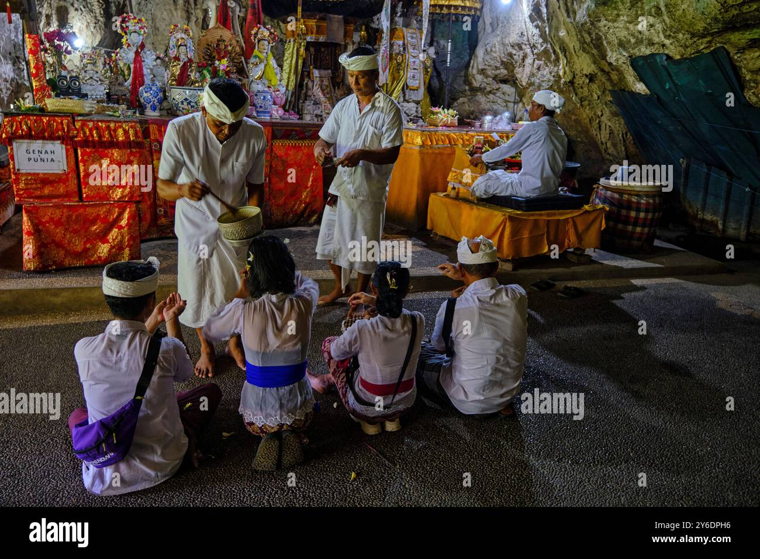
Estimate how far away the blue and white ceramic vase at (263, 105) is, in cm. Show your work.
Edges: (263, 89), (263, 118)
Actual size ≈ 31.1 cm
Apparent size = 118 - 89 = 29 px
Focal length ≈ 580 px
Distance = focal length · actual size / apparent size = 580 · 31.1 / 29 = 622.0 cm
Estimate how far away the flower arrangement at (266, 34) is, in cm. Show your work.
Edges: (251, 34), (277, 34)
Actual size ≈ 29.8 cm
Apparent size = 277 - 251 = 26 px
Distance = focal length · actual size / apparent size = 580 · 29.8 / 26 = 664.8 cm
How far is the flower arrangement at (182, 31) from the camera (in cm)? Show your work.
Edges: (168, 33), (192, 33)
Actual size ≈ 25.5 cm
Apparent size = 192 - 168 = 24 px
Distance = focal length · actual size / apparent size = 580 · 25.5 / 24 = 616.2 cm
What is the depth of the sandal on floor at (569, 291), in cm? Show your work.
Edges: (559, 290), (583, 294)
Actual size ≈ 23.0 cm
Apparent size = √((583 - 559)² + (294 - 290)²) = 24 px
Distance = focal length · actual size / apparent size = 580 · 23.0 / 24 = 555.8 cm
